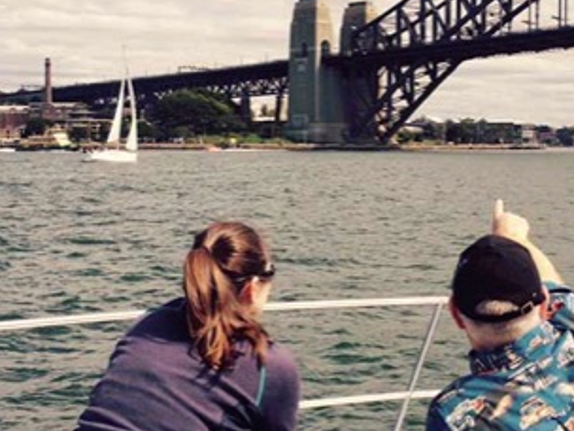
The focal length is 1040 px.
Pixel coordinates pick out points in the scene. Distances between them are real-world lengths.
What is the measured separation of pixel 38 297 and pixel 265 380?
49.8ft

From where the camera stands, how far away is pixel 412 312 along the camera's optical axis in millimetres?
15331

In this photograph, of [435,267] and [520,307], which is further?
[435,267]

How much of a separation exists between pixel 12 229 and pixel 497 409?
27.3m

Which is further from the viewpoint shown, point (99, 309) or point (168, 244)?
point (168, 244)

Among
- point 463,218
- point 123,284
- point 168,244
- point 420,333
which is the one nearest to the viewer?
point 420,333

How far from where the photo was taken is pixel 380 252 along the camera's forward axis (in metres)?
23.3

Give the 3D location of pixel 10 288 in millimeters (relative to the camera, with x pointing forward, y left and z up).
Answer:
(18090, 4744, -1249)

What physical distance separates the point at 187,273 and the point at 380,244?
2260 cm

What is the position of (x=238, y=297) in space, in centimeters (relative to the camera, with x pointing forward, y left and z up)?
(243, 11, -19)

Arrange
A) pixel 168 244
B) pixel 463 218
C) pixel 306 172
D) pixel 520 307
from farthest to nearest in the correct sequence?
1. pixel 306 172
2. pixel 463 218
3. pixel 168 244
4. pixel 520 307

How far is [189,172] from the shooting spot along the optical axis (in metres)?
64.4

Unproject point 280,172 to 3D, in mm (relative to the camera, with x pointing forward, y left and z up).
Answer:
(62472, 385, 2548)

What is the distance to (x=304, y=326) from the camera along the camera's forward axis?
45.7 ft

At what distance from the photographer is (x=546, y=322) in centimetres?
224

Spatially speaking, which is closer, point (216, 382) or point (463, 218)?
point (216, 382)

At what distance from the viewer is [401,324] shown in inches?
564

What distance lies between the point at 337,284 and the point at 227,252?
16108mm

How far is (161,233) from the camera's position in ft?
89.3

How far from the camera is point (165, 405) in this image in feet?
7.63

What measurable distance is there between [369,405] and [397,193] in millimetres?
34744

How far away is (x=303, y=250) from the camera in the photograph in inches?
917

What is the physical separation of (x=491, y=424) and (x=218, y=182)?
5065 cm
